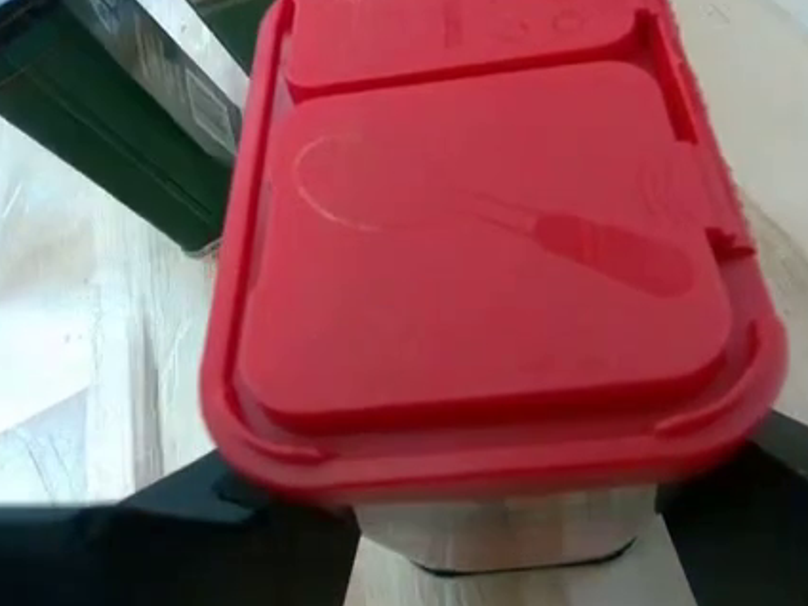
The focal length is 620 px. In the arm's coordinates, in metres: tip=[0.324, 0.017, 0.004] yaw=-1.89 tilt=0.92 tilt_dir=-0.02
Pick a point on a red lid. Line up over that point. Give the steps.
Red lid: at (494, 305)
Spot straight below the gripper: (512, 388)
Error right in the picture ≈ 0.013 m (measured parallel to the ground, though from here the point appears left of the landing spot)
Error up in the picture ≈ -0.011 m (measured parallel to the ground, though from here the point appears above the landing spot)
Picture right, in the arm's axes = (cos(yaw), sin(yaw)) = (cos(-1.89), sin(-1.89)) = (-0.314, -0.949)
Picture up, in the arm's axes = (-sin(yaw), cos(yaw)) = (0.949, -0.314)
Move = error right · picture right + error up · picture up = 0.013 · (-0.314, -0.949) + (-0.011) · (0.949, -0.314) = (-0.015, -0.009) m
New position = tip + move = (0.324, 0.017) + (-0.015, -0.009) = (0.309, 0.008) m
Length of the move = √((-0.015)² + (-0.009)²) = 0.017 m
Lined up already (within 0.02 m)? 0.017 < 0.02, so yes
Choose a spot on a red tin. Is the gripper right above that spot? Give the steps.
Red tin: at (494, 229)
Spot straight below the gripper: (512, 388)
Error right in the picture ≈ 0.014 m (measured parallel to the ground, though from here the point appears left of the landing spot)
Error up in the picture ≈ -0.004 m
Picture right, in the arm's axes = (cos(yaw), sin(yaw)) = (cos(-1.89), sin(-1.89)) = (-0.314, -0.949)
Picture up, in the arm's axes = (-sin(yaw), cos(yaw)) = (0.949, -0.314)
Move = error right · picture right + error up · picture up = 0.014 · (-0.314, -0.949) + (-0.004) · (0.949, -0.314) = (-0.008, -0.012) m
New position = tip + move = (0.324, 0.017) + (-0.008, -0.012) = (0.316, 0.005) m
Length of the move = √((-0.008)² + (-0.012)²) = 0.014 m
Lined up (within 0.02 m)? 0.014 < 0.02, so yes
